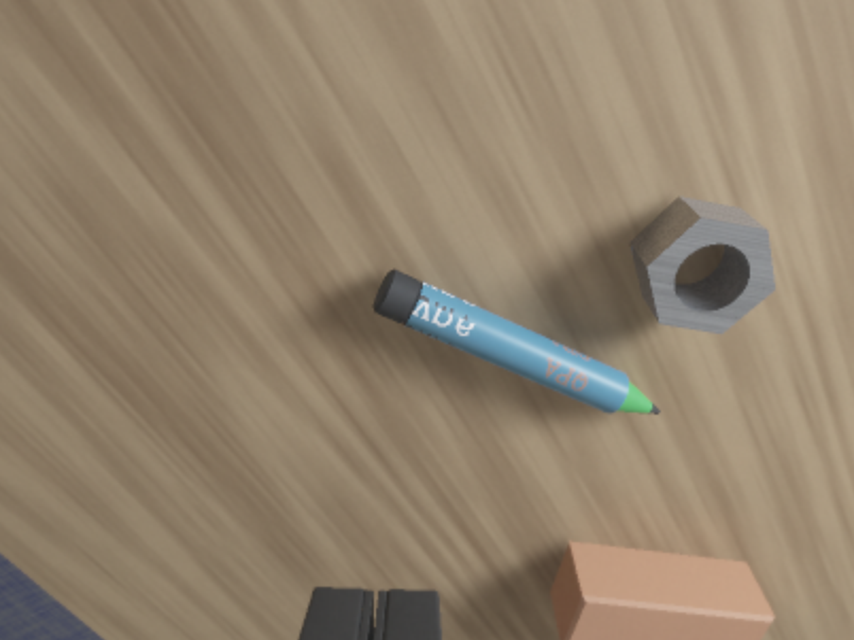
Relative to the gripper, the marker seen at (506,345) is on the right.
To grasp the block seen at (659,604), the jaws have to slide right.
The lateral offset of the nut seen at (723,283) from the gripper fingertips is 9 centimeters to the right.
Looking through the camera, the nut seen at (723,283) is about 19 centimeters away.
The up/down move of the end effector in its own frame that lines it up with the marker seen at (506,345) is 1 centimeter up.
